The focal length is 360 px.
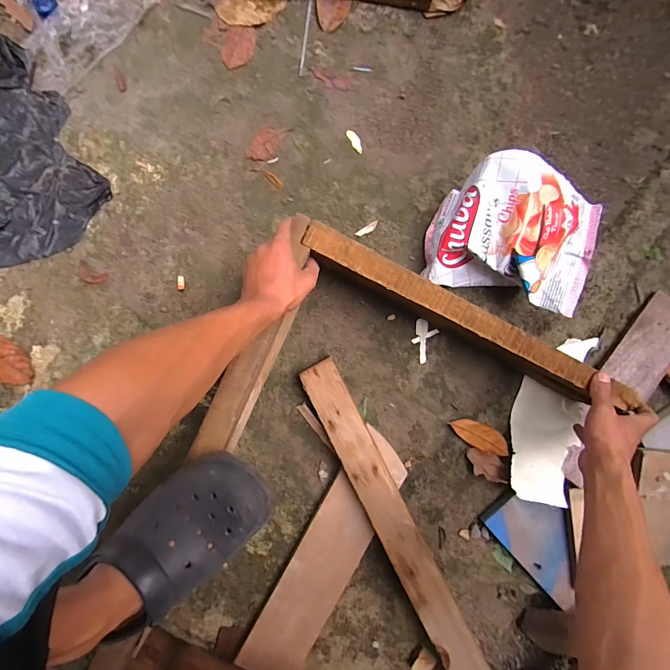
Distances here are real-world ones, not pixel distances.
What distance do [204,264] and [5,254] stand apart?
30.3 centimetres

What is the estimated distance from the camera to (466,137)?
599 mm

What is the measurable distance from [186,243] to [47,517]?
50.0cm

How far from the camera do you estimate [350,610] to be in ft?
2.030

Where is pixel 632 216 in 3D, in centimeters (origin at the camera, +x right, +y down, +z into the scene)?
(50.1, -20.0, 61.0)

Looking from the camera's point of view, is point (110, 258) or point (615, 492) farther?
point (110, 258)

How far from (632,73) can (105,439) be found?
904mm

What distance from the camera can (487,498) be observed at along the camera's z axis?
621mm

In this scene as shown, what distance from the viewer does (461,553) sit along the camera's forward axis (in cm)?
63.2

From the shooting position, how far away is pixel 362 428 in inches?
21.83

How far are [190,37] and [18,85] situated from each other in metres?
0.278

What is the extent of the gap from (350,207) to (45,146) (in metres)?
0.490

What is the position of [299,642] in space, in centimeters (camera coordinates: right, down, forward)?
(-5.9, 50.6, 59.6)

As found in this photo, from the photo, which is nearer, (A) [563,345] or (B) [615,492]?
(B) [615,492]

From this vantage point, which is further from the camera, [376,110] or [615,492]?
[376,110]

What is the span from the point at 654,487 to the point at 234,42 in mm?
978

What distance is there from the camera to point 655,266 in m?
0.614

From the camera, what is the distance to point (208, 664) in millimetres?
567

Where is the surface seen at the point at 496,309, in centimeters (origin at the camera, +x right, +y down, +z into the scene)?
(27.1, -4.3, 60.8)

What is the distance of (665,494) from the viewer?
0.589 metres

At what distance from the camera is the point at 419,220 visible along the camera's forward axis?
599 mm
